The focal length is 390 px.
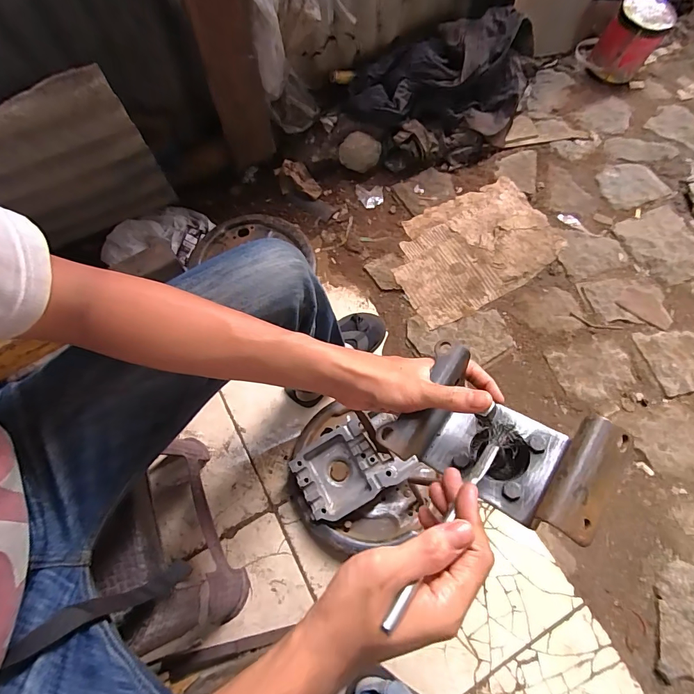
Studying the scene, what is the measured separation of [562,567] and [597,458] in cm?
58.7

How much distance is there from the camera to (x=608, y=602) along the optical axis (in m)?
0.675

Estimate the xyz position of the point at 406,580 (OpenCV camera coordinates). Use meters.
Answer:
(0.034, 0.134, 0.226)

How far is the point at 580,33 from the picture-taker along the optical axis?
1259mm

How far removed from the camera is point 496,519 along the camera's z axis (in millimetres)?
738

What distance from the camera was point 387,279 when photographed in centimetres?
94.7

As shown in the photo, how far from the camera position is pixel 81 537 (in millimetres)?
392

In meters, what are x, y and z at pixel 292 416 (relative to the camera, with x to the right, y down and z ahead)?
(-0.115, 0.147, 0.831)

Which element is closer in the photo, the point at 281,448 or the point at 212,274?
the point at 212,274

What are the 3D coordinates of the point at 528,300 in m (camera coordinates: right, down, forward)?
(0.421, -0.109, 0.918)

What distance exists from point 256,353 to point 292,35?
83.4 centimetres

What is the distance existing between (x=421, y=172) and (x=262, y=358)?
92.4 centimetres

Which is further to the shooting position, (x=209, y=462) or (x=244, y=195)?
(x=244, y=195)

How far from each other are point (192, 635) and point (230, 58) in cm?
106.8

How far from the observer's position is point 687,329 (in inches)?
34.26

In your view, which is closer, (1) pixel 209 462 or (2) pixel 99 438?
(2) pixel 99 438

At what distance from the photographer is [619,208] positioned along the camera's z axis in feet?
3.323

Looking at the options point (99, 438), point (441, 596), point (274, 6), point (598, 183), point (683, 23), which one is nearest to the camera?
point (441, 596)

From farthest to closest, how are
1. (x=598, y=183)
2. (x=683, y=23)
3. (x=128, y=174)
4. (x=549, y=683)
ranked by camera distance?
(x=683, y=23), (x=598, y=183), (x=128, y=174), (x=549, y=683)

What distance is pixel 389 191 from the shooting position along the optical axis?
1050 mm

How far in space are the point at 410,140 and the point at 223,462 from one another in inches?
35.30

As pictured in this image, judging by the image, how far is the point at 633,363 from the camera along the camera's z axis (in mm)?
851

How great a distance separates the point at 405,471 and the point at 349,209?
676mm
